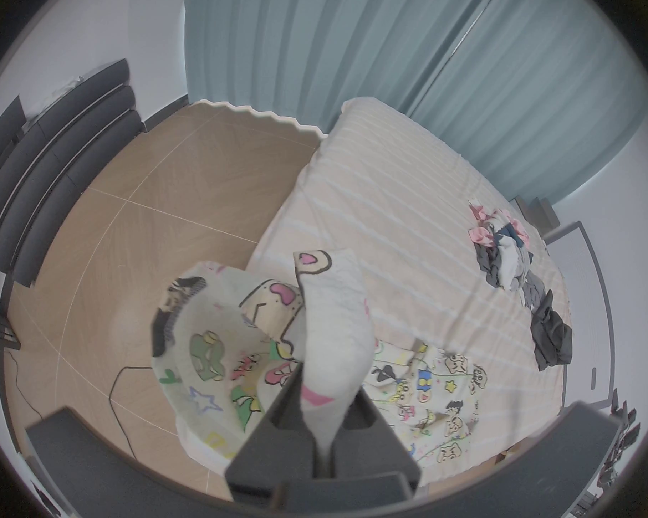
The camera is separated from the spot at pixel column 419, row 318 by 13.0 inches.
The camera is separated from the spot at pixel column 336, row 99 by 39.6 inches.
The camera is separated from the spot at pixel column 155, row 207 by 26.1 inches.
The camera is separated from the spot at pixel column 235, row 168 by 34.7 inches.
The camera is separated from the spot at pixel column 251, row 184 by 34.1 inches.
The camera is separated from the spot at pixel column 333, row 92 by 38.1 inches.
